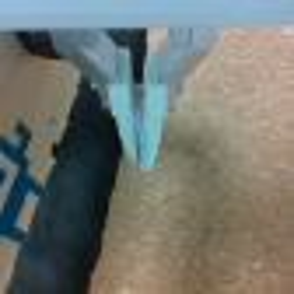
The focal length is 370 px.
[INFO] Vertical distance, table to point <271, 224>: 0.0 cm
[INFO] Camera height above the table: 29.4 cm
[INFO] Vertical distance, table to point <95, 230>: 2.1 cm
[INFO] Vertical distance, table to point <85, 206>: 3.5 cm
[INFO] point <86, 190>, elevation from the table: 3.7 cm
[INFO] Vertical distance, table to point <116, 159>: 1.7 cm
